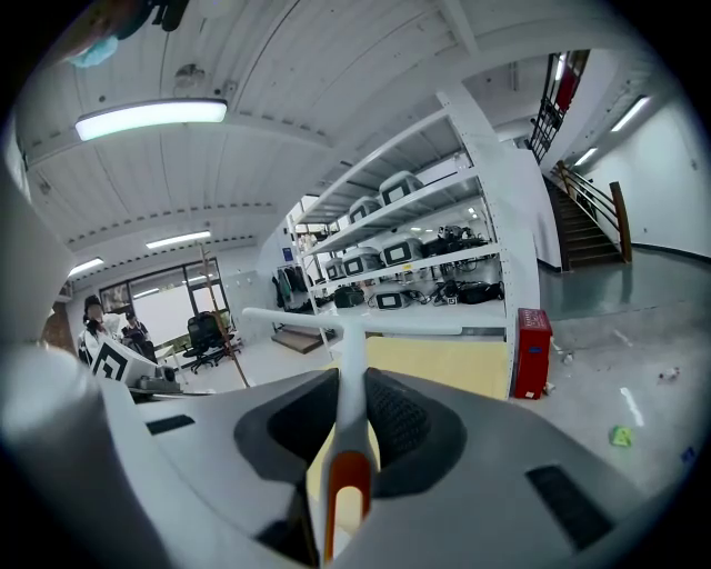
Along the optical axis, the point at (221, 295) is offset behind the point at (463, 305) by 2.79 m.
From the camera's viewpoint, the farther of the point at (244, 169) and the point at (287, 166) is the point at (287, 166).
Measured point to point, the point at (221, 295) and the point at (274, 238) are 2.29 m apart.
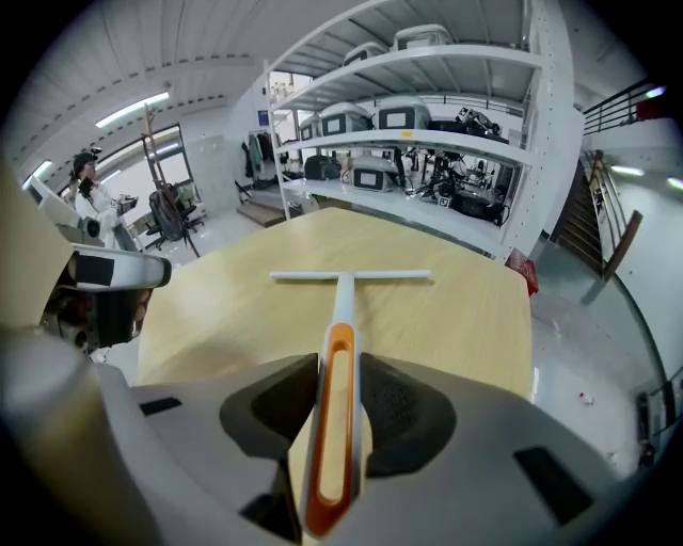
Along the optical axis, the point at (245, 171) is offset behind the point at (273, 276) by 3.10 m.
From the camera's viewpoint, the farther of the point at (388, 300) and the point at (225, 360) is the point at (388, 300).
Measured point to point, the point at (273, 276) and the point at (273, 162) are 4.85 m apart.
